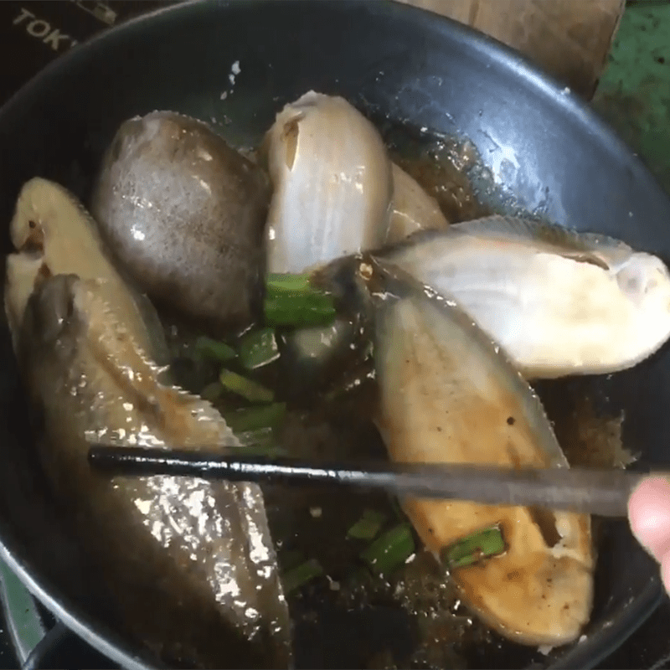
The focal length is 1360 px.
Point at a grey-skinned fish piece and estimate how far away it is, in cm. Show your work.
Position in the image: (184, 217)
Opposite edges: (134, 118), (241, 324)
Size in the image = √((241 − 134)² + (324 − 118)²) = 232 px
True size ≈ 7.9 cm
Depth = focal length × true size ÷ size in the image = 1360 × 7.9 ÷ 232 = 46.3 cm
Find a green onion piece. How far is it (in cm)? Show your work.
Position in the image: (296, 301)
Opposite edges: (265, 292), (335, 314)
Size in the image = √((335 − 265)² + (314 − 292)²) = 73 px
True size ≈ 2.5 cm
Depth = focal length × true size ÷ size in the image = 1360 × 2.5 ÷ 73 = 46.6 cm
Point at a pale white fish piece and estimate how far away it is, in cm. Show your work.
Position in the image: (478, 428)
Opposite edges: (388, 267), (562, 642)
Size in the image = √((562 − 388)² + (642 − 267)²) = 413 px
True size ≈ 13.7 cm
Depth = focal length × true size ÷ size in the image = 1360 × 13.7 ÷ 413 = 45.1 cm
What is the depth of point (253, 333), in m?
0.478
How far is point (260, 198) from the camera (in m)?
0.472
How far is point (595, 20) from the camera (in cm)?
54.6
